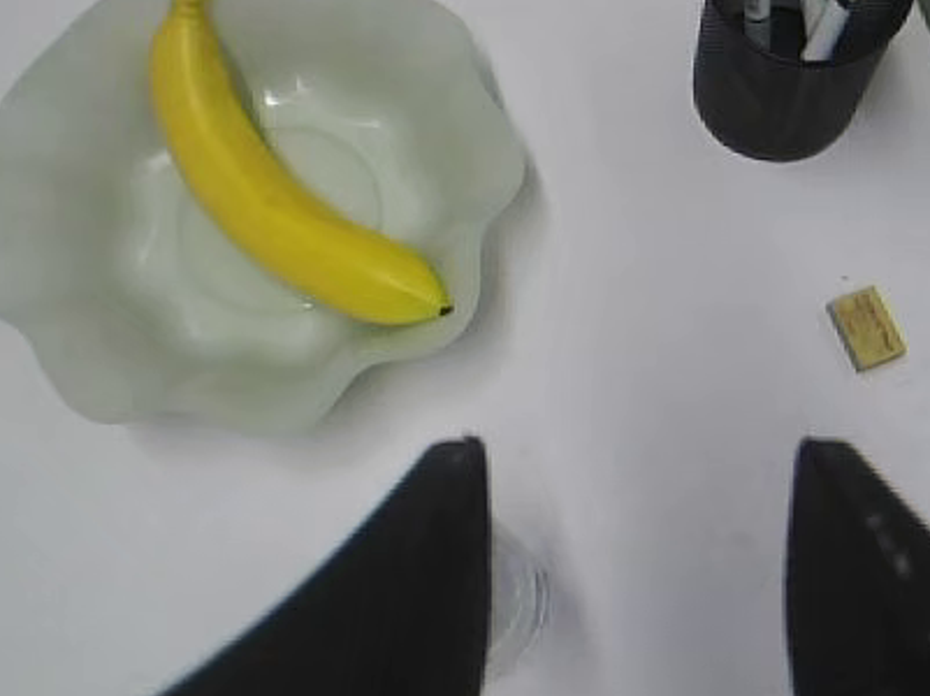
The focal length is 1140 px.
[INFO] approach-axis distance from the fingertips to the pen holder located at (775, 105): 35.8 centimetres.
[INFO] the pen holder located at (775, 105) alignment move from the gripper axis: 6.2 centimetres to the right, then 5.1 centimetres down.
